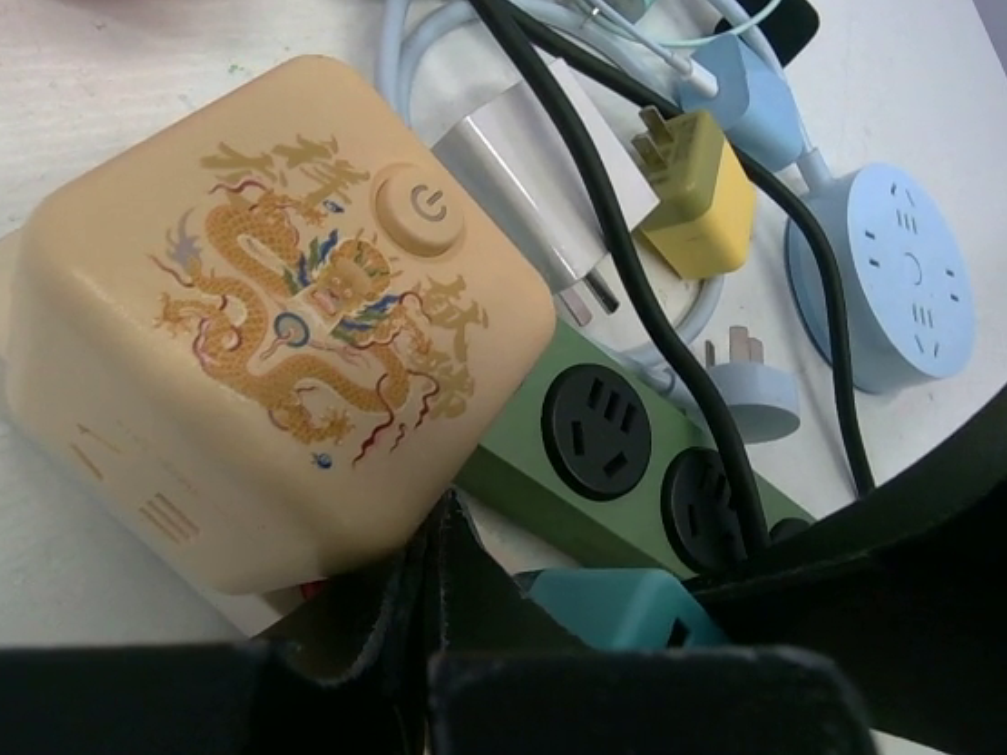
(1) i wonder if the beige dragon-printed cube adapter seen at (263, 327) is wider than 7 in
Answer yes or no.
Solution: no
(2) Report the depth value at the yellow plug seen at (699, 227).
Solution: roughly 242 mm
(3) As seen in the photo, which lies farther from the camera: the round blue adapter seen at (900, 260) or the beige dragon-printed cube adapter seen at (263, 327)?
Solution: the round blue adapter
